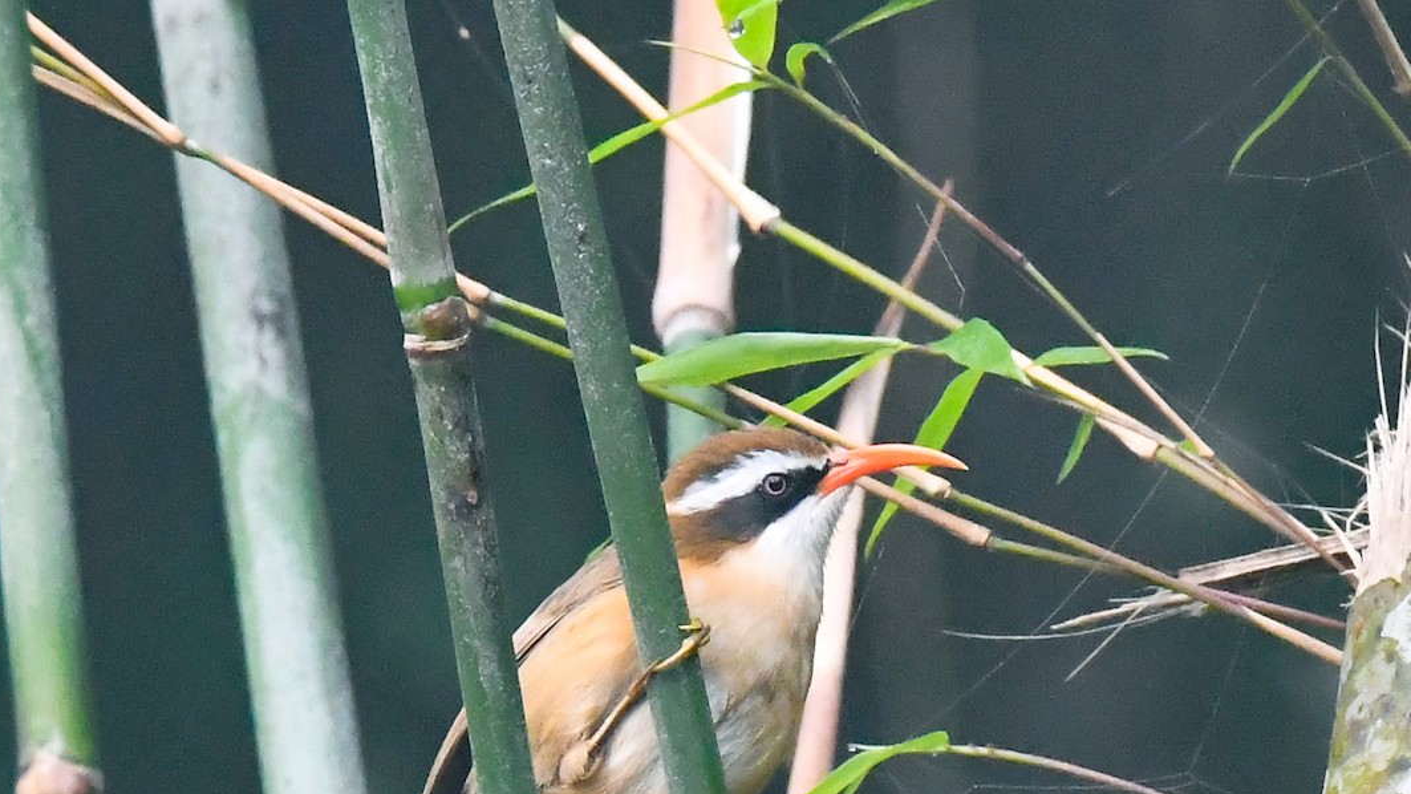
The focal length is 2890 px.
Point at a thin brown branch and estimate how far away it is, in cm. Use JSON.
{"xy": [1119, 784], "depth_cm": 57.9}
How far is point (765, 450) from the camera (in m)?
0.688
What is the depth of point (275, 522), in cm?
54.5
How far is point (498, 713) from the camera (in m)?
0.416
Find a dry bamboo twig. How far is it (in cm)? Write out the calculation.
Pixel: (479, 294)
Edges: (40, 73), (1330, 647)
Span in pixels = sqrt((1330 - 40)**2 + (647 - 73)**2) = 1412 px
Actual span ~ 26.7 cm
Depth = focal length * actual span / span in pixels = 2890 * 26.7 / 1412 = 54.6 cm
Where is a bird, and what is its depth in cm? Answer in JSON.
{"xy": [594, 782], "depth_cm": 65.6}
